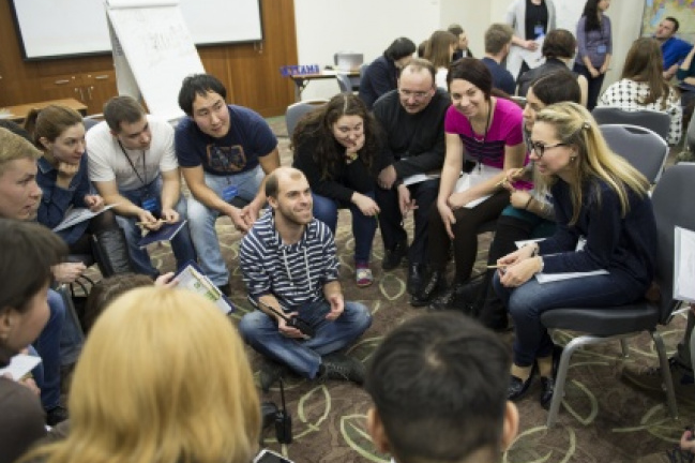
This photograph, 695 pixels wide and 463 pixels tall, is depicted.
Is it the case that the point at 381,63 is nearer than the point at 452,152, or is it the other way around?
the point at 452,152

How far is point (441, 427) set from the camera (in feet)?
2.56

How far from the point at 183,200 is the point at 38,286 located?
1981 mm

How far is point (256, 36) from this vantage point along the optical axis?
6792 millimetres

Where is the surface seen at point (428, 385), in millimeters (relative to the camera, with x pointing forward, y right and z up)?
(785, 121, -229)

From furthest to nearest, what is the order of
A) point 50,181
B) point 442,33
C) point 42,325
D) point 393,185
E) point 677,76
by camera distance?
point 677,76
point 442,33
point 393,185
point 50,181
point 42,325

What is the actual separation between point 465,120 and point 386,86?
6.12 ft

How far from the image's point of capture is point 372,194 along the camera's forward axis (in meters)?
3.01

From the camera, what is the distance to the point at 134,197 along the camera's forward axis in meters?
2.92

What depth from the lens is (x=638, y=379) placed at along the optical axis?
6.88ft

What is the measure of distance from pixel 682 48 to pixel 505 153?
4771 millimetres

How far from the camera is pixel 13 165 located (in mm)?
1923

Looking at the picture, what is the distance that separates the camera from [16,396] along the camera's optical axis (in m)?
0.95

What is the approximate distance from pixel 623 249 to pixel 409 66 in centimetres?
153

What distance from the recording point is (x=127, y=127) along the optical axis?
102 inches

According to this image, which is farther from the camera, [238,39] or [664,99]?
[238,39]

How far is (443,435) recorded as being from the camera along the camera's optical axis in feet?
2.57

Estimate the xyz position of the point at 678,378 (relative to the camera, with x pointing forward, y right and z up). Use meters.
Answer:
(2.08, 1.31, -0.58)

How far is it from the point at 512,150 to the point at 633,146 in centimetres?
52

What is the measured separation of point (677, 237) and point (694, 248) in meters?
0.06

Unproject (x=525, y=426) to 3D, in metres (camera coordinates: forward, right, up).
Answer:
(1.94, 0.66, -0.72)

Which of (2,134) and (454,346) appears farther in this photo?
(2,134)

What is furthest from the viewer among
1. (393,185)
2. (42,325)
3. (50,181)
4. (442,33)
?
(442,33)
